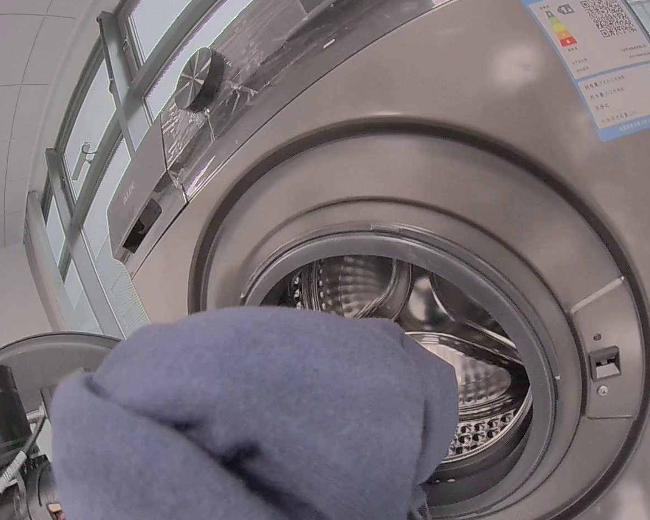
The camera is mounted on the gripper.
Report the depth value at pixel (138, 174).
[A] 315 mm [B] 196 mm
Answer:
A
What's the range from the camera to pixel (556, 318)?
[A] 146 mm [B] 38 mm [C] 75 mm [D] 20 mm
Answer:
A
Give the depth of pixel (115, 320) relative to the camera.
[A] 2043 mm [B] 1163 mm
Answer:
A
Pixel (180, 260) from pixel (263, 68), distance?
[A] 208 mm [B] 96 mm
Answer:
A
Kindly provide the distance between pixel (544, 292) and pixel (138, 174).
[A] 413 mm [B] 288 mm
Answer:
A
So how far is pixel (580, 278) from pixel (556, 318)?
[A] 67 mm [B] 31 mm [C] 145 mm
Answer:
B
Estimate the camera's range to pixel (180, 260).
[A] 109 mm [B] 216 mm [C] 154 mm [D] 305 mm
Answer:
D
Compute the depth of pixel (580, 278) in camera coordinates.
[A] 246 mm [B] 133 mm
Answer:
B
